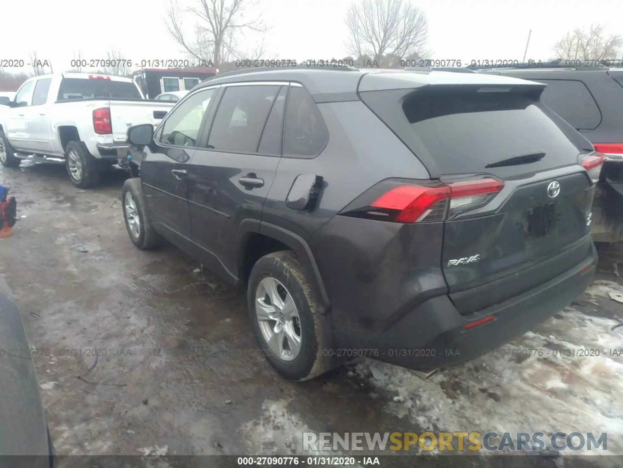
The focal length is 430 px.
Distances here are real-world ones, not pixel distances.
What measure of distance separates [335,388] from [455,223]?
1418mm

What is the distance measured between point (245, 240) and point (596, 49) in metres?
33.3

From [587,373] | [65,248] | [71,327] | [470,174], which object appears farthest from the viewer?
[65,248]

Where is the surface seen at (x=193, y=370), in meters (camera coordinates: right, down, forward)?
(-0.81, 0.93, 2.92)

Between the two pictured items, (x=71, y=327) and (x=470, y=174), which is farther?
(x=71, y=327)

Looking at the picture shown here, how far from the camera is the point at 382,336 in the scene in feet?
6.91

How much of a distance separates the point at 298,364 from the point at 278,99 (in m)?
1.68

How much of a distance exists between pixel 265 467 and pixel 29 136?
8.93 metres

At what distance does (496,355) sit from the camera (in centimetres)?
303

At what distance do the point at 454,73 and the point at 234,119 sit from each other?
1553 millimetres

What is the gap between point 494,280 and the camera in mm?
2094

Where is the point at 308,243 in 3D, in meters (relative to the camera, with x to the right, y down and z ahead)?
(-0.02, 0.05, 2.31)

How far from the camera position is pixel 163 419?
2.49 metres

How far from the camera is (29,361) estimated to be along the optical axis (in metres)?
1.69

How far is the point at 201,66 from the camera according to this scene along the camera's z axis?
26.2 m

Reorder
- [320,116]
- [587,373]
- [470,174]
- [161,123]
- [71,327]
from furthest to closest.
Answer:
[161,123], [71,327], [587,373], [320,116], [470,174]

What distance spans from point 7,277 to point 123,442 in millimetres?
2885

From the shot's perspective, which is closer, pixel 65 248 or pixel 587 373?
pixel 587 373

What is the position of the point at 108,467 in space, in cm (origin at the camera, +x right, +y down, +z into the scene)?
(-104, 119, 218)

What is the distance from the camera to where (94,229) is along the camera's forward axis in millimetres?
5758

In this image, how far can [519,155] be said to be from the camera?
2.23 metres

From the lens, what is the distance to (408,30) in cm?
2852
